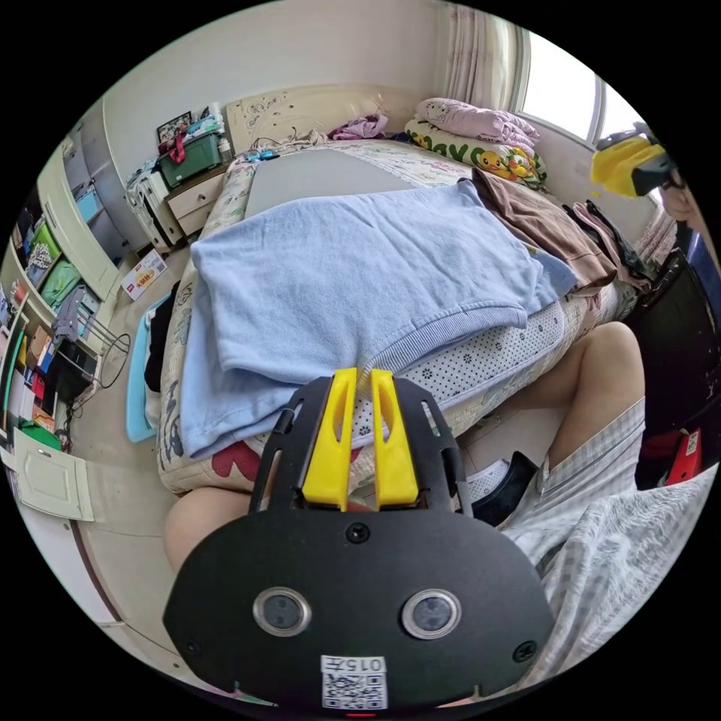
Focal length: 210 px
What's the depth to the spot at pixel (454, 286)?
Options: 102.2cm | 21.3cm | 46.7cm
21.3cm
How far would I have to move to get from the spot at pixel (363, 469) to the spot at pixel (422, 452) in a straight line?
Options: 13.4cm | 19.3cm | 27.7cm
13.4cm
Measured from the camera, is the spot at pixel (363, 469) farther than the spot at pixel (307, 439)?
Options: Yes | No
Yes
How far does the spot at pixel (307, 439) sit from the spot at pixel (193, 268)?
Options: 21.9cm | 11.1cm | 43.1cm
43.1cm
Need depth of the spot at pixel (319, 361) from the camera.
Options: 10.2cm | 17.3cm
17.3cm
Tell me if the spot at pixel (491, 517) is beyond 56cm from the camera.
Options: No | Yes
No
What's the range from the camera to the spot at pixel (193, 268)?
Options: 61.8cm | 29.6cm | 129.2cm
29.6cm
